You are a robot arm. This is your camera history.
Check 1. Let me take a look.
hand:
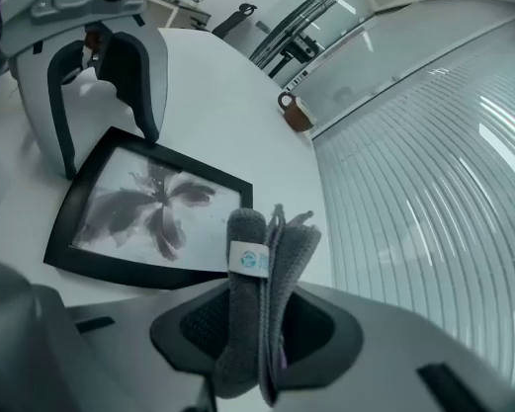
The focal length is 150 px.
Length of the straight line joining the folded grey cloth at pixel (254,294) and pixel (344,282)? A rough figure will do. 256 mm
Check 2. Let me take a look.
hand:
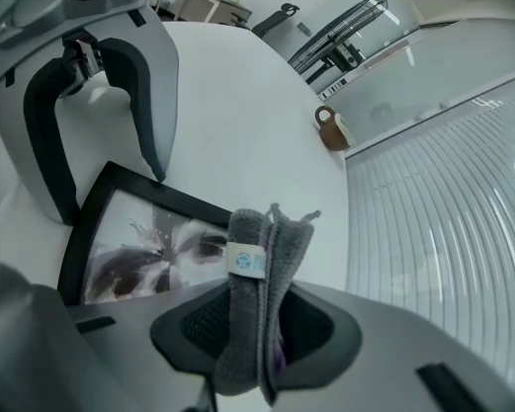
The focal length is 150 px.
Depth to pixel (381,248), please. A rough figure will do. 251 mm
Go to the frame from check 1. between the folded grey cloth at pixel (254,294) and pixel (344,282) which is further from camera pixel (344,282)
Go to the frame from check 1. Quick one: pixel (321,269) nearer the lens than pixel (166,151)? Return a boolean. false
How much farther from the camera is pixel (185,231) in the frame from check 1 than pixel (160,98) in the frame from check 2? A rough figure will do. 44 mm
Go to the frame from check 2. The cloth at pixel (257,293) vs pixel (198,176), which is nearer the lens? the cloth at pixel (257,293)
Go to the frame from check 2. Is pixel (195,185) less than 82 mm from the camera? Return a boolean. false
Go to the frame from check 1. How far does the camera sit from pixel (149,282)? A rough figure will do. 78 mm
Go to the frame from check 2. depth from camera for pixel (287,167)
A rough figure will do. 225 mm
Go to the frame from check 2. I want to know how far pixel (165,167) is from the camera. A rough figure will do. 92 mm
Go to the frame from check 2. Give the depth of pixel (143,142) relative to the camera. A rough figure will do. 75 mm
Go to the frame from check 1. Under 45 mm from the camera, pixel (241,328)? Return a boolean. false
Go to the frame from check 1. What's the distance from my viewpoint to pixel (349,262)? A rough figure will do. 260 mm
